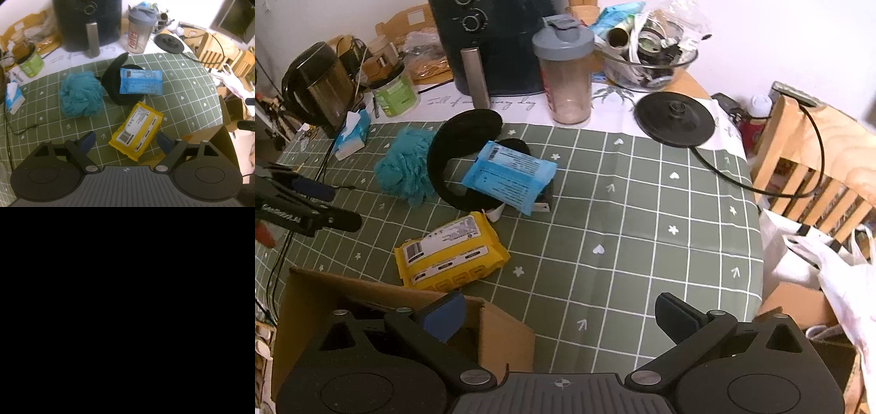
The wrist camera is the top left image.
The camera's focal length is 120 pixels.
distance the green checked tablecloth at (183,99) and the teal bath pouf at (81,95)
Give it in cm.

32.8 centimeters.

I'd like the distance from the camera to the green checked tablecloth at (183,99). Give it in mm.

382 millimeters.

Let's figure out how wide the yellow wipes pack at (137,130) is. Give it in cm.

8.5 centimeters.

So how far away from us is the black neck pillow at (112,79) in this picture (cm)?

27.9 centimeters.

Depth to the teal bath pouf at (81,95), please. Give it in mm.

256 millimeters.

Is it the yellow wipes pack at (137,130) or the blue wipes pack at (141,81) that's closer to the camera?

The yellow wipes pack.

